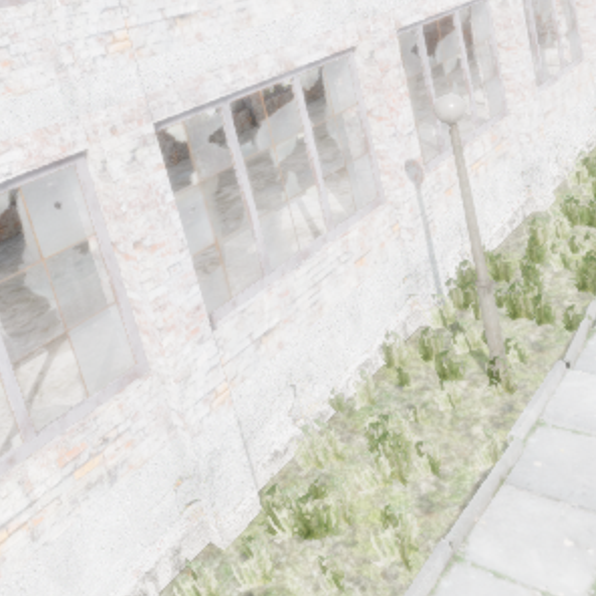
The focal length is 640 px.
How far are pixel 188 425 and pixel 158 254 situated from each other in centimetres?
165

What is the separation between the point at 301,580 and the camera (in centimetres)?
639

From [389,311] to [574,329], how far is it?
7.23ft

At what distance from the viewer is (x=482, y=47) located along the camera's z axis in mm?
11939

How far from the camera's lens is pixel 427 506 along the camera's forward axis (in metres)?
6.95

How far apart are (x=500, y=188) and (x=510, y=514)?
261 inches

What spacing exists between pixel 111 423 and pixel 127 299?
109 cm

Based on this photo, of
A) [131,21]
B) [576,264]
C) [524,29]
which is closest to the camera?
[131,21]

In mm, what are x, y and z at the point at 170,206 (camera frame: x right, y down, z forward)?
(-1178, -842, 5781)

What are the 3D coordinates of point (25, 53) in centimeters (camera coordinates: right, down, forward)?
(-217, -194, 462)

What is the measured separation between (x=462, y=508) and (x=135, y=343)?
3370 mm

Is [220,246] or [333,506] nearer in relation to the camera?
[333,506]

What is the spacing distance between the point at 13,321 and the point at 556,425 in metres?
7.55

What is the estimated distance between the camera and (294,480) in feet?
24.8

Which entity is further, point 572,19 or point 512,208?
point 572,19

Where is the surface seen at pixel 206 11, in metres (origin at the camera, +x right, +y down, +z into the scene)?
(-0.91, -2.91, 6.12)

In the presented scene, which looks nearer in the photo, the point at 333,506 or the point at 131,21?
the point at 131,21

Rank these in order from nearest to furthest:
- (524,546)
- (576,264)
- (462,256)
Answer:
1. (524,546)
2. (576,264)
3. (462,256)

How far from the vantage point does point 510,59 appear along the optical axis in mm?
11803

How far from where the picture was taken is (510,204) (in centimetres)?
1225

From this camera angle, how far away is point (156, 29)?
564 centimetres

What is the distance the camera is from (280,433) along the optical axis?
7.69 metres

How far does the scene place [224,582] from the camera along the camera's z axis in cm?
648
